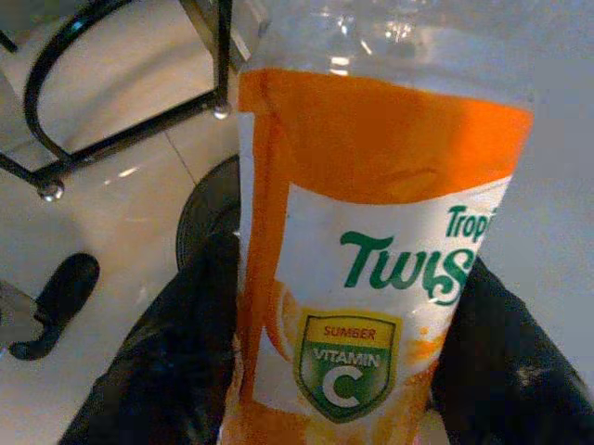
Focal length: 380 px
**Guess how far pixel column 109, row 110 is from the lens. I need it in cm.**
66.8 centimetres

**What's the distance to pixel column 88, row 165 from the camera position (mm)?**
681 millimetres

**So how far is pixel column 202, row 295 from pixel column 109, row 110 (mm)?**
712 millimetres

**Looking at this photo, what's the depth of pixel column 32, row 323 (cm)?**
56.4 centimetres

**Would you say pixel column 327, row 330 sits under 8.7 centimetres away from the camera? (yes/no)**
yes

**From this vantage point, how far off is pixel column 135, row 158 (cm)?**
70.3 centimetres

